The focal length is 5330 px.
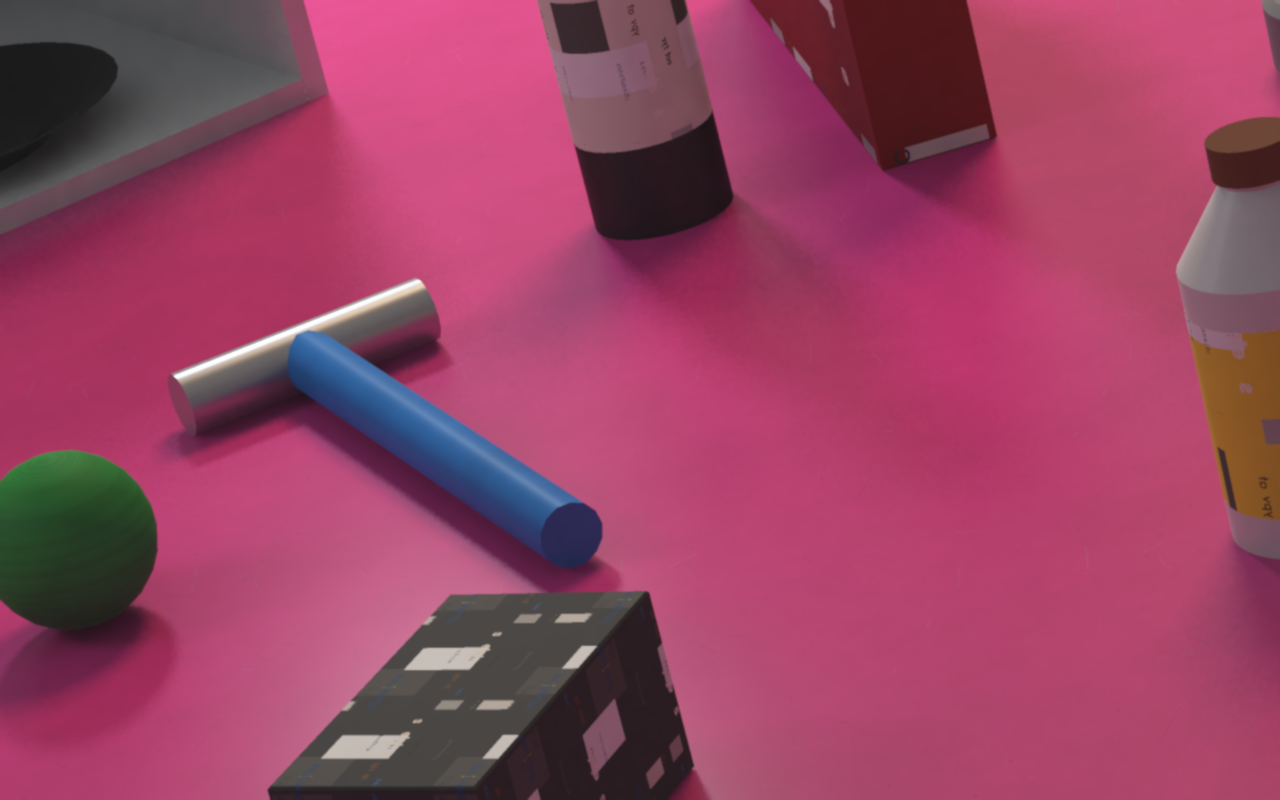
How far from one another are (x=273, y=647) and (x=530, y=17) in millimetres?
673

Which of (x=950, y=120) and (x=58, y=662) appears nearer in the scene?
(x=58, y=662)

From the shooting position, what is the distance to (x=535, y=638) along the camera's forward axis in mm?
1718

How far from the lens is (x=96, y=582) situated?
1.95 m

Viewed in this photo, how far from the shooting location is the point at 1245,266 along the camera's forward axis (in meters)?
1.76

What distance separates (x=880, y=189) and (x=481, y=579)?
0.35 metres

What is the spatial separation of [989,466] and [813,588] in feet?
0.33

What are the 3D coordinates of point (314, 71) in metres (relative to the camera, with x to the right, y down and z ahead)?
(-0.153, -0.154, 2.498)

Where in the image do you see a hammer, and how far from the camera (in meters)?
(388, 413), 2.049 meters

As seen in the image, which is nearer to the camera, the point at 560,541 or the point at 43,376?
the point at 560,541

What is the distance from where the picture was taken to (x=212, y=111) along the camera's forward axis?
248.3cm

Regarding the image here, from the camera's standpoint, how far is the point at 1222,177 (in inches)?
69.44

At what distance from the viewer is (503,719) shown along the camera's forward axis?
1667 mm

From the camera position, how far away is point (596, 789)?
169.6 cm

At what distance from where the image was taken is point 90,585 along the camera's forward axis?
195.2 cm

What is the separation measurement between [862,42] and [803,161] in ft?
0.25

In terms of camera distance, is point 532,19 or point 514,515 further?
point 532,19

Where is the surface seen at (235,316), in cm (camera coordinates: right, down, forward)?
(-17.1, -3.5, 225.5)
